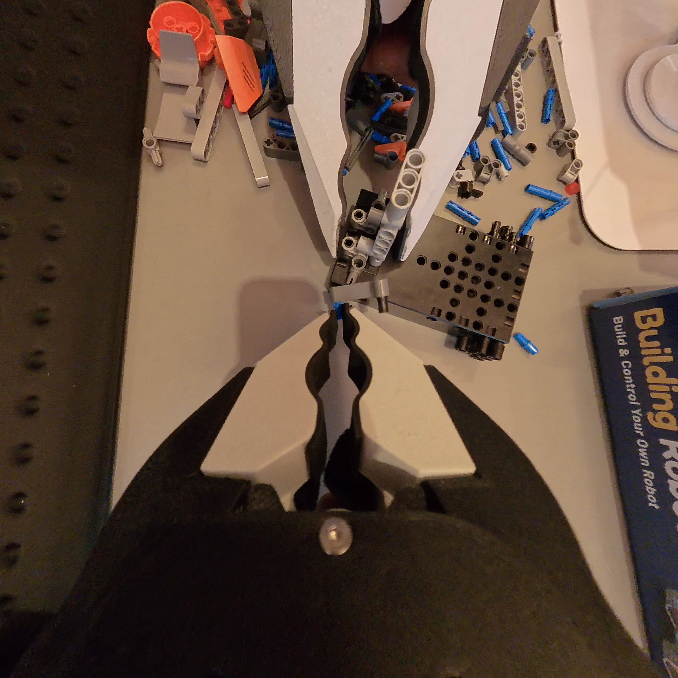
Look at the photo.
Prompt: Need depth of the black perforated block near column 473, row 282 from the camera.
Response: ~162 mm

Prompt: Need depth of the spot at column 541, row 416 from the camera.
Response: ~178 mm

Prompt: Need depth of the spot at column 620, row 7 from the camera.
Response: ~218 mm

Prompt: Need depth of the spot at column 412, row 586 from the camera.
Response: ~44 mm

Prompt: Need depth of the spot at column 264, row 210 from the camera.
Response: ~178 mm

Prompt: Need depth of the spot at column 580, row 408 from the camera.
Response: ~181 mm

